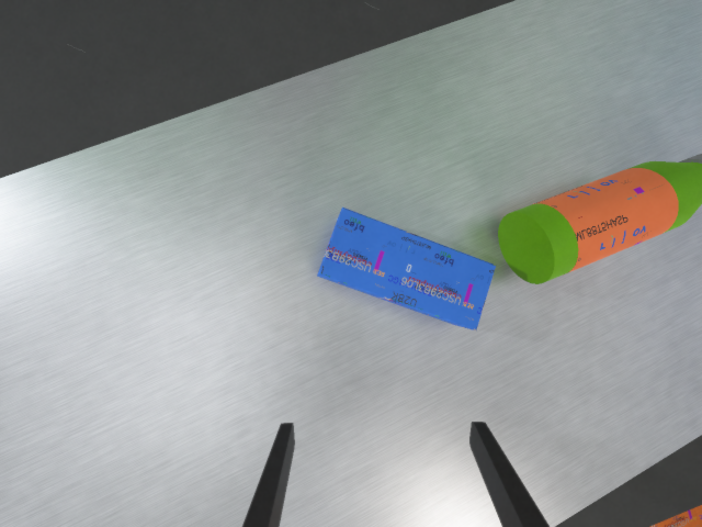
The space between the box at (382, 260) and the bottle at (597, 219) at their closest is 0.023 m.
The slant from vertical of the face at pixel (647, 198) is 81°.
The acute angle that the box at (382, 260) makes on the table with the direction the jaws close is 20°.
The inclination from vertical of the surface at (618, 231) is 71°.
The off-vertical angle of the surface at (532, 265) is 0°.
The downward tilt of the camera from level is 82°.
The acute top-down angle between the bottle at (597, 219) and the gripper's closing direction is 20°.
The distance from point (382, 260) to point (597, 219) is 0.117 m.
